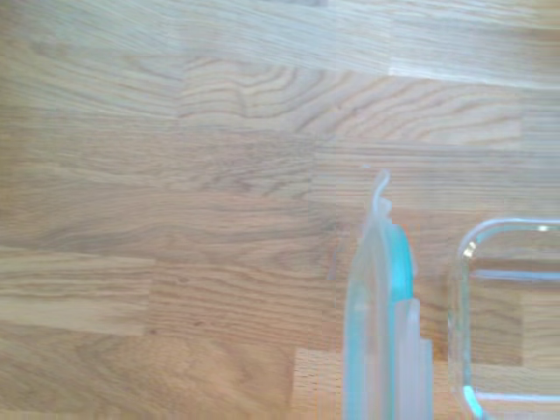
Q1. Give me the depth of pixel [103, 283]. In millimetres, please. Number only.
A1. 349

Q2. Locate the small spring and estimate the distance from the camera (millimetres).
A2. not in the image

Q3. What is the distance between the camera and pixel [154, 276], in millimetres? Number only.
A3. 352

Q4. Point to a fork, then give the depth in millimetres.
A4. not in frame

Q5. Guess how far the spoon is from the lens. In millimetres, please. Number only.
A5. not in view

